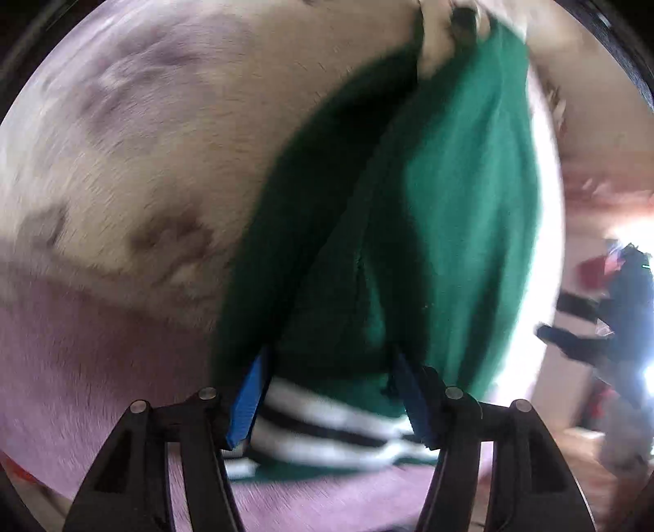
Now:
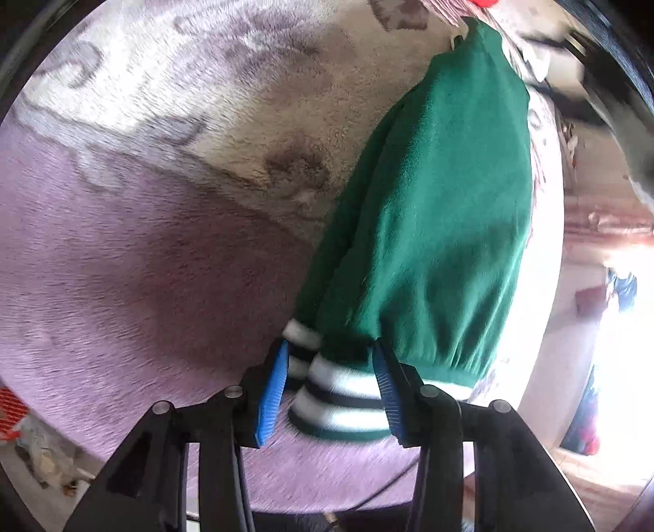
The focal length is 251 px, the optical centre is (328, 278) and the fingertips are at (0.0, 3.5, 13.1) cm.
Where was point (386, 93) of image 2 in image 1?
[299, 86]
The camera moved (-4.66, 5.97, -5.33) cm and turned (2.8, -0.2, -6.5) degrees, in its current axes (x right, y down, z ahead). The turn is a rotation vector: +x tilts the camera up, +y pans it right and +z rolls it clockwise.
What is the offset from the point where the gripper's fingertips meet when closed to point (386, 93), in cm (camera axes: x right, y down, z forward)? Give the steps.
In image 1: (299, 86)
Lens distortion: too large to triangulate
Depth ≈ 16.1 cm
Right of the camera ≈ 4.8 cm
Down from the camera ≈ -15.2 cm
Offset = (right, down, depth) - fingertips = (4.8, -15.2, 16.1) - (0.0, 3.5, 13.1) = (4.8, -18.7, 3.0) cm
Between the fingers? no
